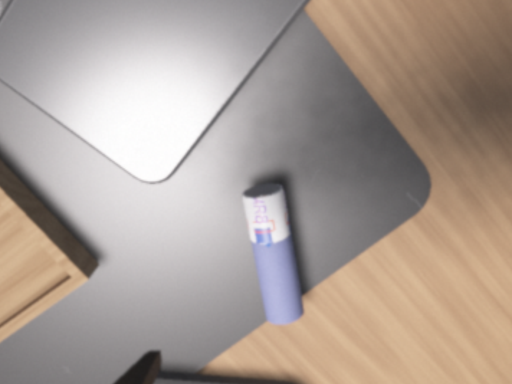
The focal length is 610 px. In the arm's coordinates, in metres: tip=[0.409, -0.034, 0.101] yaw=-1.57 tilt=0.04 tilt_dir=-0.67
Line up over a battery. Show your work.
Battery: pixel (273, 252)
Going straight down, the gripper lands at: (351, 244)
Error right in the image ≈ -0.028 m
Error up in the image ≈ 0.004 m
Image right, in the arm's axes = (cos(yaw), sin(yaw)) = (cos(-1.57), sin(-1.57)) = (0.001, -1.000)
Image up, in the arm's axes = (-sin(yaw), cos(yaw)) = (1.000, 0.001)
Move = error right × image right + error up × image up = -0.028 × (0.001, -1.000) + 0.004 × (1.000, 0.001) = (0.004, 0.028) m
New position = tip + move = (0.409, -0.034) + (0.004, 0.028) = (0.413, -0.006) m
Distance to move = √(0.004² + 0.028²) = 0.028 m
Lined up to begin with (within 0.02 m)? 0.028 ≥ 0.02, so no
